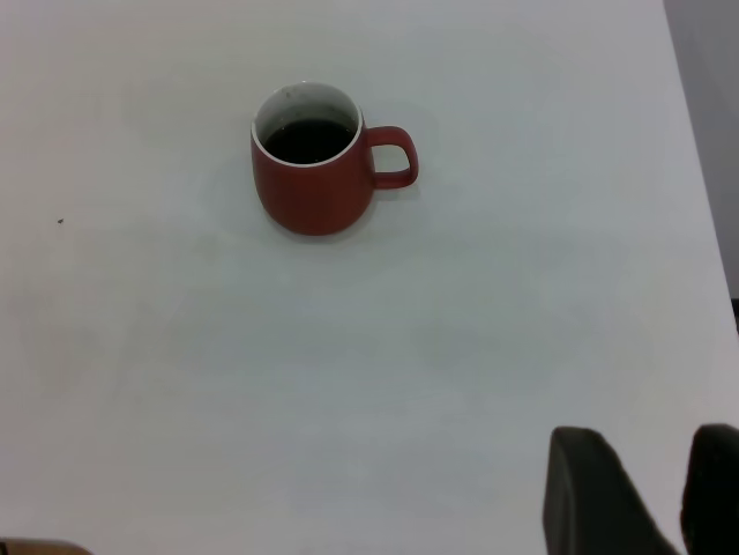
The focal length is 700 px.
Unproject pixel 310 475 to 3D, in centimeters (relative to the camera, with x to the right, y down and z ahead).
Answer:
(-3.5, 12.8, 47.0)

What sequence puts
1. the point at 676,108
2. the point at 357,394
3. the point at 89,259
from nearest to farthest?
the point at 357,394 → the point at 89,259 → the point at 676,108

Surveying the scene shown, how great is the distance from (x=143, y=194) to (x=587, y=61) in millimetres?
422

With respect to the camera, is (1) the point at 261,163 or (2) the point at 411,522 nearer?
(2) the point at 411,522

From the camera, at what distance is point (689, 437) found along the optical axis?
0.482m

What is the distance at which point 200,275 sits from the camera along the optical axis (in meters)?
0.549

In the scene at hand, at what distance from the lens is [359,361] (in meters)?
0.512

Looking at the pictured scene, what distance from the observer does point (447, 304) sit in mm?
535

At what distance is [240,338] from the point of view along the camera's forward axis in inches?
20.53

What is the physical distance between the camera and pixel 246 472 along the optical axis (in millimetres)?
471

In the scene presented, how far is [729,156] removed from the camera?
95.1cm

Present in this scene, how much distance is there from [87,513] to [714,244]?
50.1 centimetres

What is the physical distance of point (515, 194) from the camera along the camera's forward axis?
23.10 inches

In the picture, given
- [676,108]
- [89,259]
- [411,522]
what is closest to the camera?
[411,522]

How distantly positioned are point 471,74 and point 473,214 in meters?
0.159

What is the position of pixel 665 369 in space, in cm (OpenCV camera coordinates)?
(21.6, 6.2, 50.7)

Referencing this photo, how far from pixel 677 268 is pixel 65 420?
46.6 cm

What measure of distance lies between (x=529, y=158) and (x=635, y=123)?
0.105 m

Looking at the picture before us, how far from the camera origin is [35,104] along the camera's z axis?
0.640m

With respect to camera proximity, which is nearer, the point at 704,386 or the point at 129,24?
the point at 704,386

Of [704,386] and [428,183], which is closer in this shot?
[704,386]

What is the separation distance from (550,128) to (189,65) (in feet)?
1.108

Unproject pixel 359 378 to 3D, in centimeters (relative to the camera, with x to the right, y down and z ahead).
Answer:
(-0.3, 6.9, 50.5)
